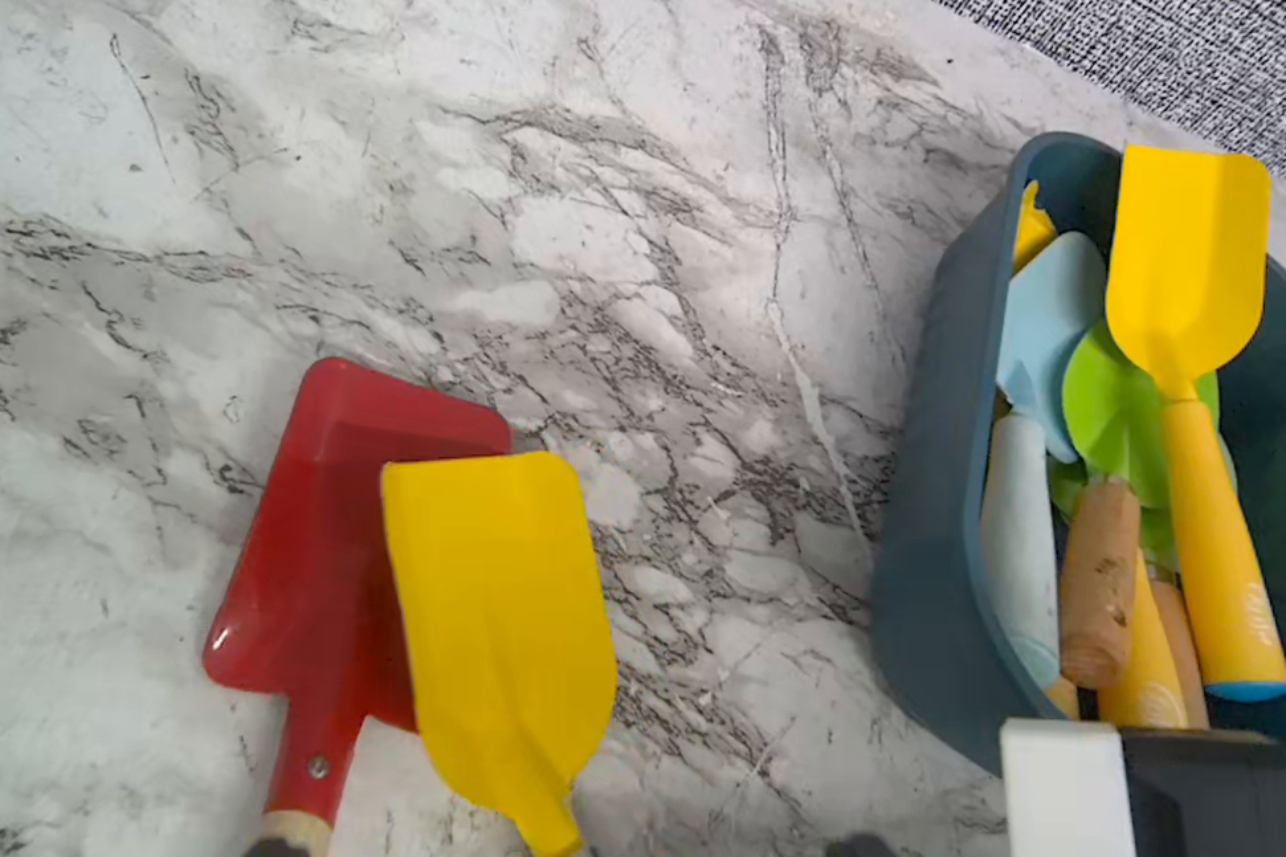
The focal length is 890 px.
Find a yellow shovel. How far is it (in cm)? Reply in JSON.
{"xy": [485, 521], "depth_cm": 22.5}
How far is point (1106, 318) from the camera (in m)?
0.350
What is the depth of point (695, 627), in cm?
28.1
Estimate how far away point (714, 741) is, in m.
0.267
